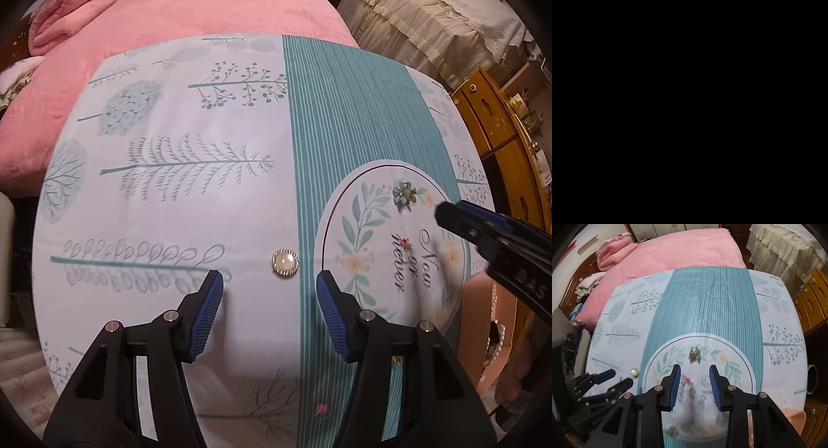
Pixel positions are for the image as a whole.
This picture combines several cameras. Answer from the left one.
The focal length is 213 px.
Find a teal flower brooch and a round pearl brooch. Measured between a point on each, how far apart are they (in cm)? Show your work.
Teal flower brooch: pixel (406, 195), depth ≈ 18.1 cm
Round pearl brooch: pixel (285, 262), depth ≈ 15.2 cm
Offset across the image ≈ 13.5 cm
Depth offset = 18.1 − 15.2 = 2.9 cm
Straight-line distance = √(offset across the image² + depth offset²) = √(13.5² + 2.9²) = 13.8 cm
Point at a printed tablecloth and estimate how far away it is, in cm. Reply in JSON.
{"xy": [172, 206], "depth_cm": 15.3}
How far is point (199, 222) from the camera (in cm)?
15.2
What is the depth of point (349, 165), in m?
0.18
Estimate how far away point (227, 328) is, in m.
0.14
